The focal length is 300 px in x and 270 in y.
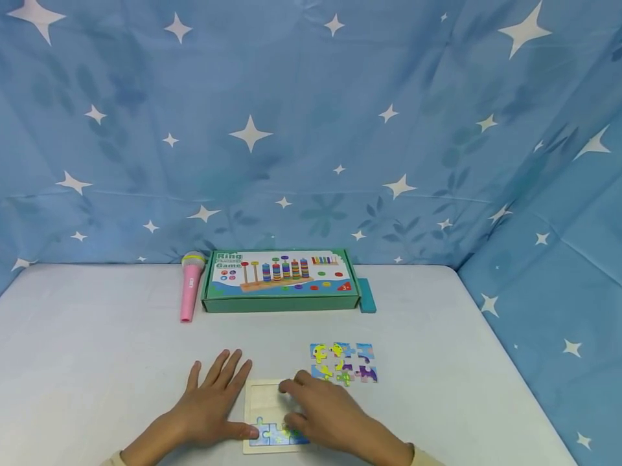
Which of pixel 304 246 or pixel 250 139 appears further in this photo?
pixel 304 246

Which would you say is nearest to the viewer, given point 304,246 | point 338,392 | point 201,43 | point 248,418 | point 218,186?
point 201,43

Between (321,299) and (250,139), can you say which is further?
(321,299)

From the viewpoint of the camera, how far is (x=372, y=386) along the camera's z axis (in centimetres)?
52.8

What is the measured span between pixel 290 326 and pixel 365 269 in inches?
9.69

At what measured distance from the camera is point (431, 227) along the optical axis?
676 millimetres

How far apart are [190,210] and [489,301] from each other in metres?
0.646

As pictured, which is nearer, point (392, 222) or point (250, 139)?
point (250, 139)

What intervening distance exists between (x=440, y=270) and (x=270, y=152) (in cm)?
52.4

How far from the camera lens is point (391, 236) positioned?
70.3 cm

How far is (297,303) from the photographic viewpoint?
2.016 ft

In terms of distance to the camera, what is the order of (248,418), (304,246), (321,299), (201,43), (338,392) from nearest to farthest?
(201,43) < (338,392) < (248,418) < (321,299) < (304,246)

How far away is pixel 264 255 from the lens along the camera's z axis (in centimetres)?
68.0

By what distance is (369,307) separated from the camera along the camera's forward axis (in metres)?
0.649

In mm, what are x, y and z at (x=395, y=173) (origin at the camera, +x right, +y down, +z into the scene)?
(153, -121, 573)

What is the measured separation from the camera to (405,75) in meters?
0.439

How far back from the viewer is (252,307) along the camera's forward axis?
0.595 metres

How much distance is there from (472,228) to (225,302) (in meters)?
0.541

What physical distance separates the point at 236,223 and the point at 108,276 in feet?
1.062

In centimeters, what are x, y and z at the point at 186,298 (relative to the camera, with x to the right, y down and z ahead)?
(-25.2, 14.8, 59.6)

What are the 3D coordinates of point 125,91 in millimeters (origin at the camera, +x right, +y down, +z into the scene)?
(-260, -222, 407)

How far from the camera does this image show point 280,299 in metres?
0.606

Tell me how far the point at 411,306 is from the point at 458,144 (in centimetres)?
36.6
